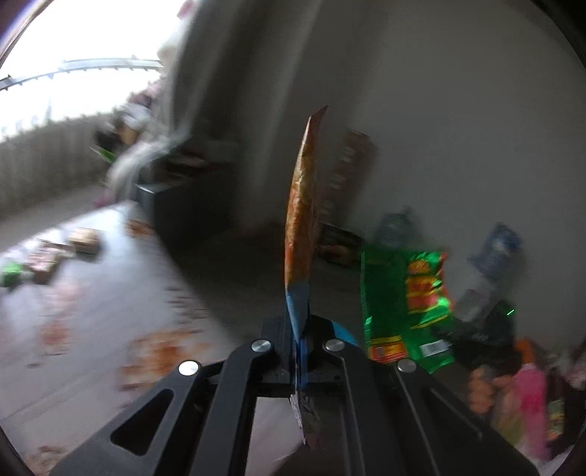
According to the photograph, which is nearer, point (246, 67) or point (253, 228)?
point (246, 67)

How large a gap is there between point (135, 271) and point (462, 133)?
1.810m

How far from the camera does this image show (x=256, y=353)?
7.4 cm

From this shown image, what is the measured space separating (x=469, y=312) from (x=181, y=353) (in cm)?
182.9

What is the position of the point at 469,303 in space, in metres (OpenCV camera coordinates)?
(1.289, 0.466, 1.256)

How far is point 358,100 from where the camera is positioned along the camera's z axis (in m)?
1.348

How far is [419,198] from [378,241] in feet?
1.462

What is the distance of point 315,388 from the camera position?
0.219 ft

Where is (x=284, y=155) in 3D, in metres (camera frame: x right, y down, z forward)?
(-0.053, -0.498, 1.328)

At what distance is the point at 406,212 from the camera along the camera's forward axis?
4.869ft

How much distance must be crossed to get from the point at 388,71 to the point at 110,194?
5.958 ft

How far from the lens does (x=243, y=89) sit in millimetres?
1120

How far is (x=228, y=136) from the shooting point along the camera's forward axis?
1134mm

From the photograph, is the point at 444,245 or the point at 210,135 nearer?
the point at 210,135

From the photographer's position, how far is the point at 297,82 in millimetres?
1025

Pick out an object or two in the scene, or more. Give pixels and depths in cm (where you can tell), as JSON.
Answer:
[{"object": "orange chip bag", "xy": [301, 226], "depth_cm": 9.3}, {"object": "grey curtain", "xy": [210, 88], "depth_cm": 82.9}, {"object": "dark cabinet", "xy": [180, 204], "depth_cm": 90.5}, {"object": "green snack bag", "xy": [404, 305]}]

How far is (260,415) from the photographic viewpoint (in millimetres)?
214

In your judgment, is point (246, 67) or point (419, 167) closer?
point (246, 67)
